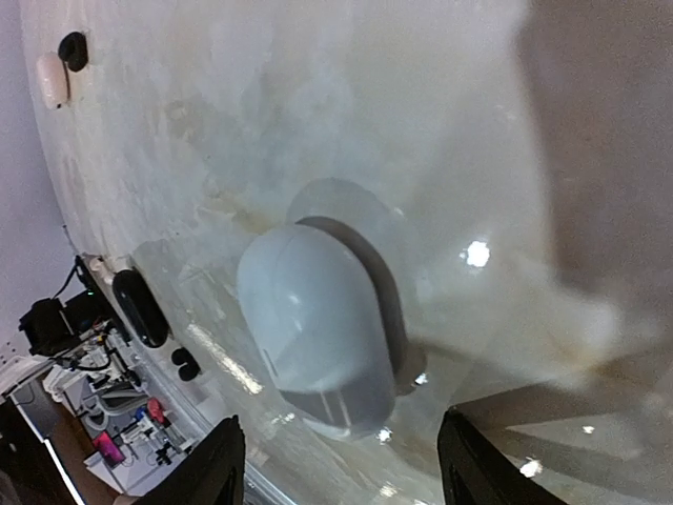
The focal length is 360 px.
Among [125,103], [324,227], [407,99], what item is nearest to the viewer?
[407,99]

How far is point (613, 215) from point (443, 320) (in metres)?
0.045

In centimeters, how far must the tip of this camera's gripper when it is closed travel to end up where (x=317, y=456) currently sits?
10.7

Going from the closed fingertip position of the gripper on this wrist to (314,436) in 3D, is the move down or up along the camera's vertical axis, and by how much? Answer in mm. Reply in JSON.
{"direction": "down", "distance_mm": 40}

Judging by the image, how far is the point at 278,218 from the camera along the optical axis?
102 millimetres

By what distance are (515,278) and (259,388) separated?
15.7cm

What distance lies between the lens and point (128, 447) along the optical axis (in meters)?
2.789

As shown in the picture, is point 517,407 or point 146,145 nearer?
point 517,407

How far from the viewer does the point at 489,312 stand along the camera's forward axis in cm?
7.1

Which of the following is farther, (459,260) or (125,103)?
(125,103)

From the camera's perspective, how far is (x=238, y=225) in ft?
0.389

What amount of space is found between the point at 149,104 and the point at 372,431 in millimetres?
144

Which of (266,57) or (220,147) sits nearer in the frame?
(266,57)

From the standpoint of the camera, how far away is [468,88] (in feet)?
0.175

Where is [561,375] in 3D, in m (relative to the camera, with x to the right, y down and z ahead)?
(0.048, 0.027, 0.064)

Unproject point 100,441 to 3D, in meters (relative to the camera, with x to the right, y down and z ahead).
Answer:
(-2.312, 1.853, 2.620)

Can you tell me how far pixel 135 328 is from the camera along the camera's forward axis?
0.257 m

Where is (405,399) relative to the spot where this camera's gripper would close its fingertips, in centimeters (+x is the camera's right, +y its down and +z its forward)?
(1.9, -0.7, 0.9)

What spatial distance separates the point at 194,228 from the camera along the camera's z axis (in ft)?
0.469

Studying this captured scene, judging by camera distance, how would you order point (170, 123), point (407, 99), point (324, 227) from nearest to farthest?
point (407, 99), point (324, 227), point (170, 123)

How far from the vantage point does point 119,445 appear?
267.5 cm

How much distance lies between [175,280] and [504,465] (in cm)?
18.4

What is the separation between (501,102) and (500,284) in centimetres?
3.5

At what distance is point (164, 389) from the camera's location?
482 millimetres

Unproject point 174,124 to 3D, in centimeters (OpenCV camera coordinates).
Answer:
(-6.1, -4.7, 11.9)

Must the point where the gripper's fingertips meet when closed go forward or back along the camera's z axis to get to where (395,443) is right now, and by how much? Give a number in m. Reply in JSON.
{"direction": "forward", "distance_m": 0.025}
